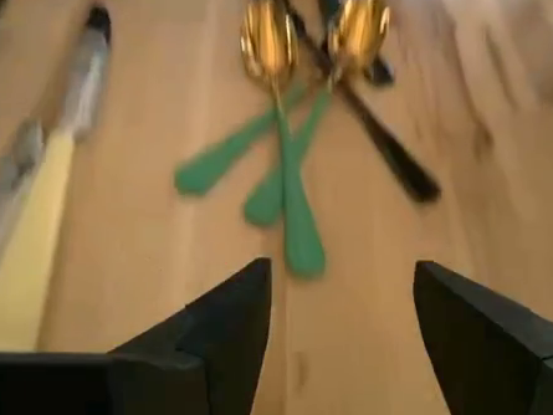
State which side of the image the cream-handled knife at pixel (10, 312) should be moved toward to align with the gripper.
right
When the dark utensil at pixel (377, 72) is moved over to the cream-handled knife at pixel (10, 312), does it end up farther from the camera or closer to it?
closer
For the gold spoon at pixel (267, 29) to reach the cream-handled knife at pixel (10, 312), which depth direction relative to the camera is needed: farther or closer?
closer
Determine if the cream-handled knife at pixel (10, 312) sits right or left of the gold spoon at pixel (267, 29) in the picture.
left
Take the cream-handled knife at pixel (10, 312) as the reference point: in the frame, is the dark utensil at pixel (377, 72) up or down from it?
up
